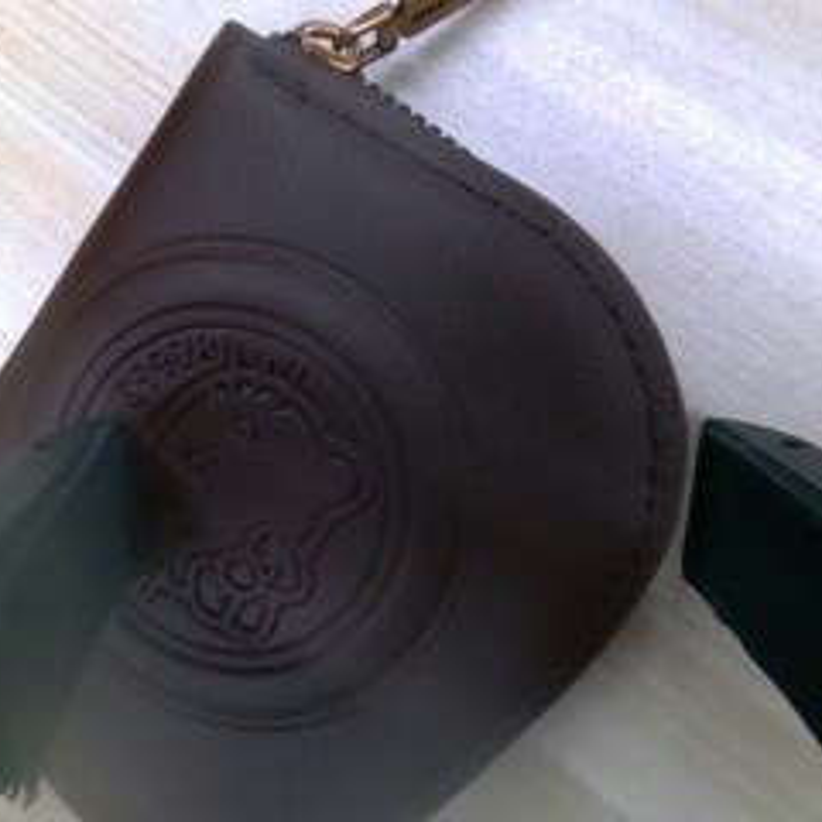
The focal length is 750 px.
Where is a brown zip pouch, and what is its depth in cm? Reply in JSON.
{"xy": [364, 344], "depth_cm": 8.9}
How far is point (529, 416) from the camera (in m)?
0.086
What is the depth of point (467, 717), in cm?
9.3
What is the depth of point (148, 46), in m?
0.116
